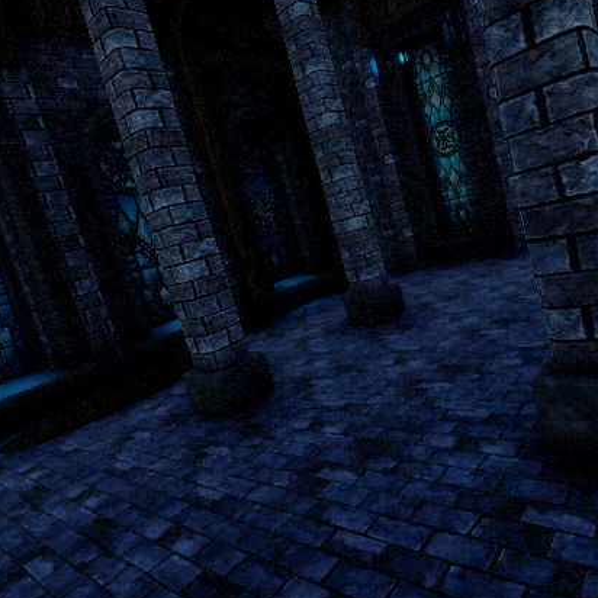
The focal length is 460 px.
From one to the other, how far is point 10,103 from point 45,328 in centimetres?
347

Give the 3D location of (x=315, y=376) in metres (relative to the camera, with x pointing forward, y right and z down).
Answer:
(5.72, 0.23, 0.94)

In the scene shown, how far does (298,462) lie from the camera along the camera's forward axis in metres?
3.75

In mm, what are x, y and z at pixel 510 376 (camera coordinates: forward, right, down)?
(4052, 1920, 698)

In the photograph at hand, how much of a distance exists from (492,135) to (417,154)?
2008 millimetres

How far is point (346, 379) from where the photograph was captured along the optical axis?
5.29 metres

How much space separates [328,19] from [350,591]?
12884 mm

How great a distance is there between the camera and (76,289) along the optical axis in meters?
7.87

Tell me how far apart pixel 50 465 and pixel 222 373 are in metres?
2.17

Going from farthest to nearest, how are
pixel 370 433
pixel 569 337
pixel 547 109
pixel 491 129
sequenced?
pixel 491 129 > pixel 370 433 > pixel 569 337 > pixel 547 109

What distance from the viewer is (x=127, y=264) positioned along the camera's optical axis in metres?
8.24

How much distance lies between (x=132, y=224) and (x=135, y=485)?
5.95 m

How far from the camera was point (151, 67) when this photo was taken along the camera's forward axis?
499cm

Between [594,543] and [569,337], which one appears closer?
[594,543]

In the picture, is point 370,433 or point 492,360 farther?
point 492,360

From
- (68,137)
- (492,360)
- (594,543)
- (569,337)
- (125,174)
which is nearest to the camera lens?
(594,543)

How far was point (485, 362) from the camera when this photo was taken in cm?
455

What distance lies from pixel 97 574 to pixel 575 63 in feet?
13.3

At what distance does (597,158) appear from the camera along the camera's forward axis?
2.22 metres

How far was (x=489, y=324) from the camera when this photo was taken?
5.68m

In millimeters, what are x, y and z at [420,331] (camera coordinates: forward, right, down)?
(6281, 1694, 443)

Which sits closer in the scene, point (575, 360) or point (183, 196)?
point (575, 360)

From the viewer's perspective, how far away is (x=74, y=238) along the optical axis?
312 inches
